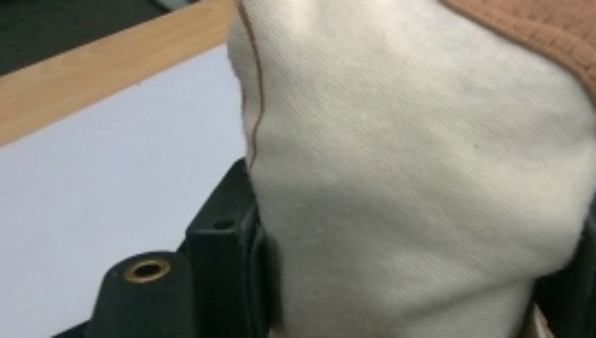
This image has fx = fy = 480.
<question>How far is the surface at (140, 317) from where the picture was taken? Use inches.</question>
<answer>roughly 2.6 in</answer>
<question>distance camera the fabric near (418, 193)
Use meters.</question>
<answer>roughly 0.064 m</answer>
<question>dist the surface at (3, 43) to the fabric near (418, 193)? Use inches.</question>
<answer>roughly 67.0 in</answer>
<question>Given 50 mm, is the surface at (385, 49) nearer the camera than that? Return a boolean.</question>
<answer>false</answer>
